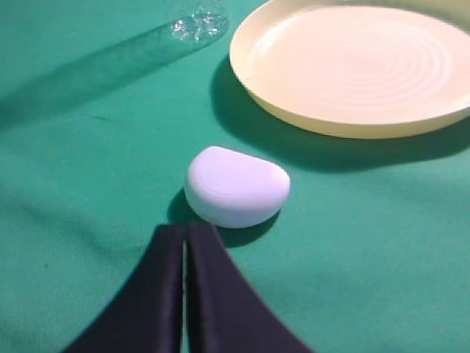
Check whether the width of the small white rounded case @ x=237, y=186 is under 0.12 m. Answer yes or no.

yes

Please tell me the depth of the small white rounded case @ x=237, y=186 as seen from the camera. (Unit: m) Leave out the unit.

0.274

